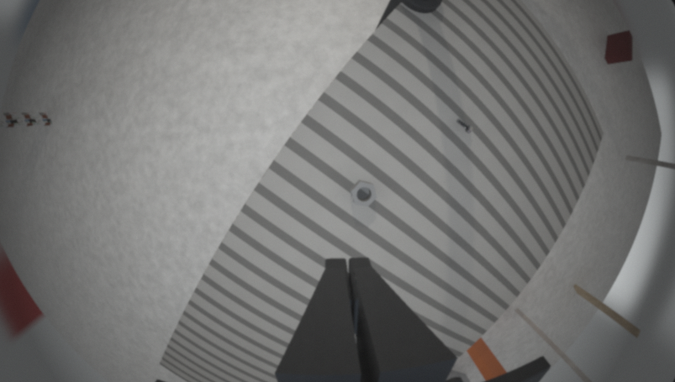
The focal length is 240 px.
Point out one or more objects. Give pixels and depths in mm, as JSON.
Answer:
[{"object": "bolt", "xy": [465, 126], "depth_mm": 394}, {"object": "nut", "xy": [369, 196], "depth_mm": 407}]

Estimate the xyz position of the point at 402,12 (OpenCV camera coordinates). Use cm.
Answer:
(12.3, -33.3, 35.7)

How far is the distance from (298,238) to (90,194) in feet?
6.304

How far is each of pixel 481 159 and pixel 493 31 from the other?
29.1 centimetres

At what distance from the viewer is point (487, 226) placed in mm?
448

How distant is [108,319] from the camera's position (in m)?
1.366

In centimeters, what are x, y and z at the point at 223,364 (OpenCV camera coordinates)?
(-30.6, 47.1, 48.8)

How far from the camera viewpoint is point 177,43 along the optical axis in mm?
1027

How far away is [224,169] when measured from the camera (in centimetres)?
119.5

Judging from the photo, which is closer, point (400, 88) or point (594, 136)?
point (400, 88)

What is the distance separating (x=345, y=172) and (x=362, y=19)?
112.5 centimetres

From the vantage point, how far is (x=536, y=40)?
372mm

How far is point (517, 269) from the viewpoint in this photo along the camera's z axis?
1.576 ft

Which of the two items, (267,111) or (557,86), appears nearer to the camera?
(557,86)

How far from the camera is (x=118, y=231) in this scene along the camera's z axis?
1.217m

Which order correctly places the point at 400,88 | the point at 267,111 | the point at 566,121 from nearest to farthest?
the point at 400,88 < the point at 566,121 < the point at 267,111

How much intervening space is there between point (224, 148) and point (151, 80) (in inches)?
27.41

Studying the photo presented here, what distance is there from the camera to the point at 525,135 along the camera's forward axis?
1.363 ft
